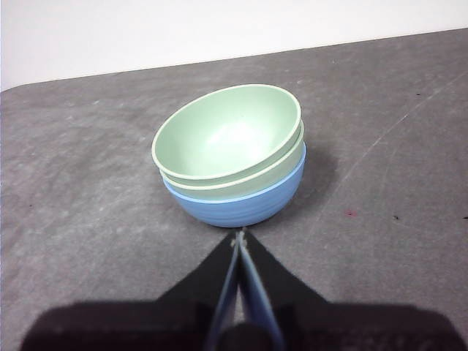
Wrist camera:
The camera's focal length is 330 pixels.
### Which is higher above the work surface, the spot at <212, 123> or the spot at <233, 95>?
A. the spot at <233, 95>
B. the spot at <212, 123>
A. the spot at <233, 95>

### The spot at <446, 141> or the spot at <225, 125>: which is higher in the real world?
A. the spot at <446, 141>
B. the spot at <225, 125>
B. the spot at <225, 125>

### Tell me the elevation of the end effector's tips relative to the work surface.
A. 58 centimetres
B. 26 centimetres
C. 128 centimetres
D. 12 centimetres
D. 12 centimetres

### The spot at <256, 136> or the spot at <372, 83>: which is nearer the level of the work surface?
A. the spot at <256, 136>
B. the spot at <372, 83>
B. the spot at <372, 83>

